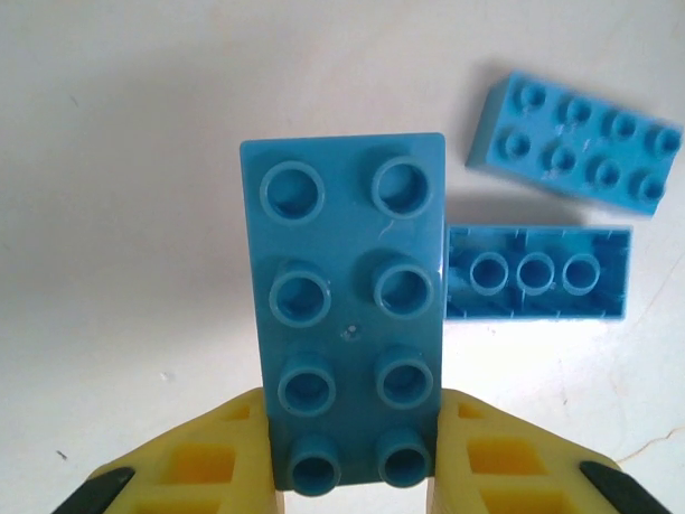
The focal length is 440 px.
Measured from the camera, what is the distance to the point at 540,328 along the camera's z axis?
170 mm

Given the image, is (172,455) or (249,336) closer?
(172,455)

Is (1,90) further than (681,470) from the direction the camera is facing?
No

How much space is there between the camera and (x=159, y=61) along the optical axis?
15.2cm

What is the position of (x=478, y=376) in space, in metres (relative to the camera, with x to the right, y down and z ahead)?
(0.053, 0.047, 0.171)

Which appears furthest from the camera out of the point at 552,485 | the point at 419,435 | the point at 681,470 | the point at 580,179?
the point at 681,470

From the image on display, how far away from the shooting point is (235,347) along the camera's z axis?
16.5cm

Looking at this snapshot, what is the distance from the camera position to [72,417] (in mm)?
164

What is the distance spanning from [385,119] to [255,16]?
57 millimetres

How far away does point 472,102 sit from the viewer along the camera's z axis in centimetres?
15.9

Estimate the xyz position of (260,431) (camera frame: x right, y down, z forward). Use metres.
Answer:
(-0.014, 0.030, 0.075)

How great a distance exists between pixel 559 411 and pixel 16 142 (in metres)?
0.226

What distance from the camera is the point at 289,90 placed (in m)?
0.155

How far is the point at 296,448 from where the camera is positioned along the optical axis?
77mm

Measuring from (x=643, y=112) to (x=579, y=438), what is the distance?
0.131 meters

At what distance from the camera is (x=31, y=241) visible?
156mm

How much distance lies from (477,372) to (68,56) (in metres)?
0.187
